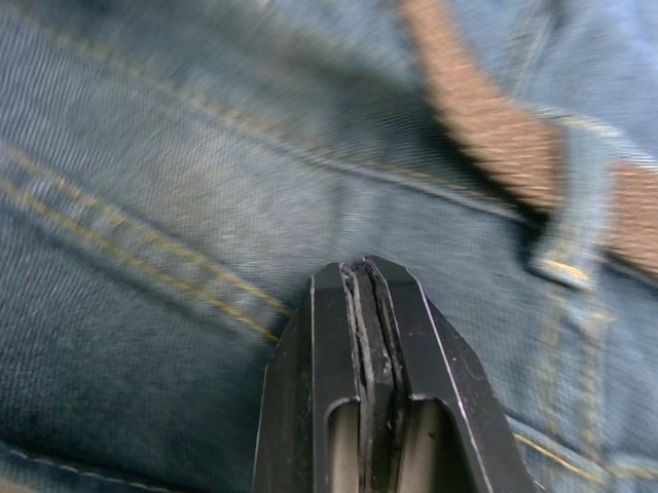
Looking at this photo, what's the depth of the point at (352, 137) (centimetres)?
10.6cm
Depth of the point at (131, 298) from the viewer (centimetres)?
8.7cm
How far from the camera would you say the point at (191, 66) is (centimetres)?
9.9cm
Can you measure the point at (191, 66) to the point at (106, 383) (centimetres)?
7.5cm
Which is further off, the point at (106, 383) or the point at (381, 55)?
the point at (381, 55)
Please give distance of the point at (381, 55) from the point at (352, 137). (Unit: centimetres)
2.2cm
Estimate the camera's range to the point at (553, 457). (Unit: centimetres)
8.8cm
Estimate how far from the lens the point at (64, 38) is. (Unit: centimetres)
9.3cm
